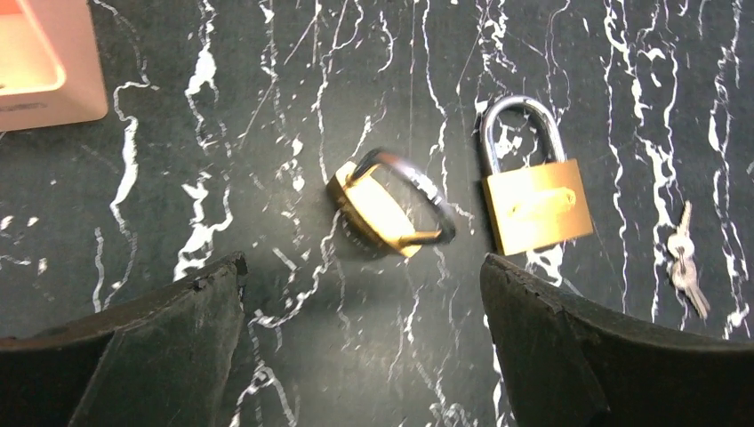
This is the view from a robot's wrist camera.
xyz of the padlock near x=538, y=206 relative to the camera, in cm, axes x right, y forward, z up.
[10.6, 24.1, 0.7]
